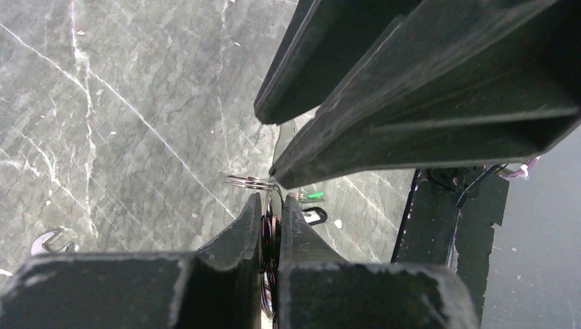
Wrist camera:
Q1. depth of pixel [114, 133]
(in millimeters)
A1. 329 millimetres

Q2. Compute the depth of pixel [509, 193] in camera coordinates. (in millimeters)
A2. 392 millimetres

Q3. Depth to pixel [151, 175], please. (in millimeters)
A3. 323 millimetres

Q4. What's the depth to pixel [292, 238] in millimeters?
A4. 90 millimetres

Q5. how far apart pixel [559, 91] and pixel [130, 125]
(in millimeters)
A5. 362 millimetres

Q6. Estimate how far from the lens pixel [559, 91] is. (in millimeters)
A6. 69 millimetres

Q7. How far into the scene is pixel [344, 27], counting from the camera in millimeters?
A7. 90 millimetres

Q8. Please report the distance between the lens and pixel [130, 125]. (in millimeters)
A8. 335 millimetres

